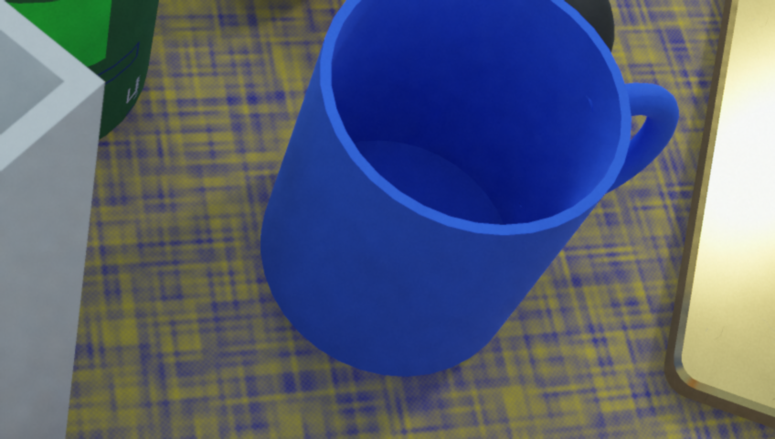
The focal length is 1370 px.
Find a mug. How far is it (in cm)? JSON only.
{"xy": [459, 150], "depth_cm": 47.8}
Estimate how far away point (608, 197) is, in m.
0.499
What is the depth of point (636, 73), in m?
0.530
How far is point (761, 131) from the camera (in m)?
0.516
